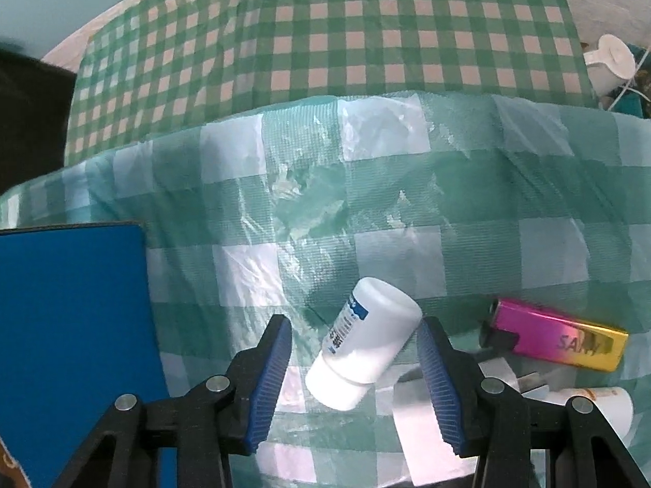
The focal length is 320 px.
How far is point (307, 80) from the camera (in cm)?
46.1
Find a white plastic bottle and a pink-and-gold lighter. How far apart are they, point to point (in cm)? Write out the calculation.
White plastic bottle: at (362, 344), depth ≈ 10.9 cm
Pink-and-gold lighter: at (556, 334), depth ≈ 11.2 cm
Offset in the image plane ≈ 8.3 cm
Depth offset = 11.2 - 10.9 = 0.3 cm
Total distance = √(offset in the image plane² + depth offset²) = √(8.3² + 0.3²) = 8.3 cm
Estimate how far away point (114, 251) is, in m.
0.125
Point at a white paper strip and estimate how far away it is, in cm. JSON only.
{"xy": [424, 432], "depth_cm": 10.7}
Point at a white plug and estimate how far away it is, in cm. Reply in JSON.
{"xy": [499, 370], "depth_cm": 11.2}
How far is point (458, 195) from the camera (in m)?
0.124
